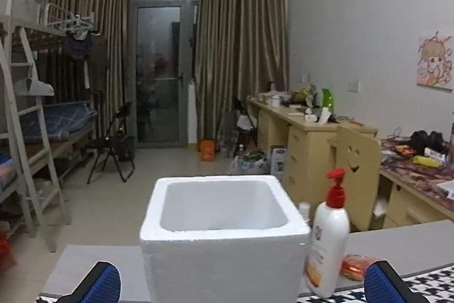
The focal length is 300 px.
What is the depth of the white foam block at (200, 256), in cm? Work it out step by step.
Real size ≈ 17.0 cm
Edge pixels: (143, 259), (305, 252)
Size in pixels = √((305 - 143)² + (259 - 252)²) = 162 px
Distance from the camera = focal length · real size / size in pixels = 300 · 17.0 / 162 = 31.5 cm
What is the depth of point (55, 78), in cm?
315.4
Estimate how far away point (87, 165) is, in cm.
317.1
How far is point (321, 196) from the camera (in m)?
2.004
